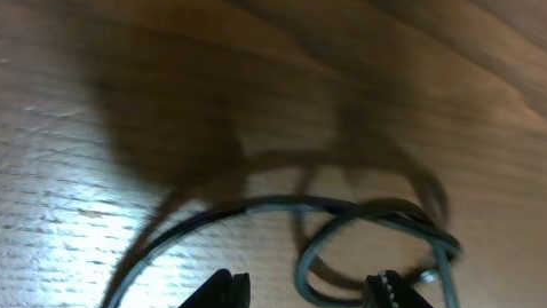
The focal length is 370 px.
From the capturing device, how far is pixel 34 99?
0.306 feet

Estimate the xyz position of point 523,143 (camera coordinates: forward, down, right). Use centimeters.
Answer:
(13.2, -0.4, 9.5)

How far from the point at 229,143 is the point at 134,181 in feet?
0.090

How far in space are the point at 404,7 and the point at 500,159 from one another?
0.230 feet

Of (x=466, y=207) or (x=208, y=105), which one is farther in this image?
(x=466, y=207)

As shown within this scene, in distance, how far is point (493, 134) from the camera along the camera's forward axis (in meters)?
0.127

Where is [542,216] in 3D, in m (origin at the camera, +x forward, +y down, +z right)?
(0.147, 0.027, 0.115)

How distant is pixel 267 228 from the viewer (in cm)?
11.9

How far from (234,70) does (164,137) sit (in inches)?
1.02

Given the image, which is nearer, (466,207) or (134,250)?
(134,250)

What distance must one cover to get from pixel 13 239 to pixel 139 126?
4.5 centimetres

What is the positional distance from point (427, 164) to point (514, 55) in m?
0.047

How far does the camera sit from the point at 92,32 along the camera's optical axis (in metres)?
0.091

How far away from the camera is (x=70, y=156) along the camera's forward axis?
0.099 meters

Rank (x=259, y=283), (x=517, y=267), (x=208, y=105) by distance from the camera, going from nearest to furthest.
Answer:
(x=208, y=105) < (x=259, y=283) < (x=517, y=267)

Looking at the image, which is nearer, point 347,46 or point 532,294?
point 347,46

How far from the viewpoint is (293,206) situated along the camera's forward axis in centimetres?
11.8

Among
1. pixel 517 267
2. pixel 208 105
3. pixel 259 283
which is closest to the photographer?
pixel 208 105

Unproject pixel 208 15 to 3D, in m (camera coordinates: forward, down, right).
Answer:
(0.095, -0.035, -0.016)

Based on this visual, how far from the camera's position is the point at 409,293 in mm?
76

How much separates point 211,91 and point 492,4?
9.1cm

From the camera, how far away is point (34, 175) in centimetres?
9.9

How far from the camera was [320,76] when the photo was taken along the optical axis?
4.20 inches
